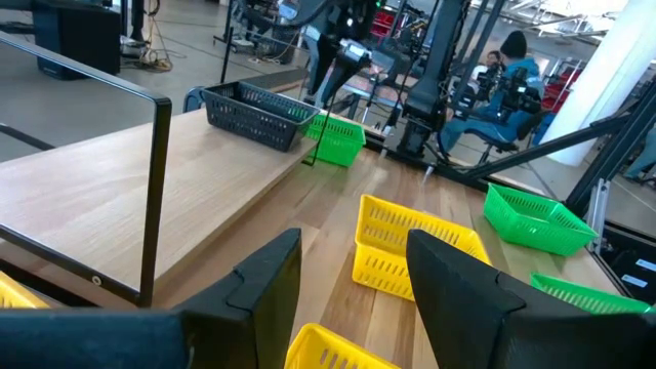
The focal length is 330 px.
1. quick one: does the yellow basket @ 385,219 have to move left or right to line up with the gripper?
left
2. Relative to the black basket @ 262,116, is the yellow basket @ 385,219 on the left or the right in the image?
right
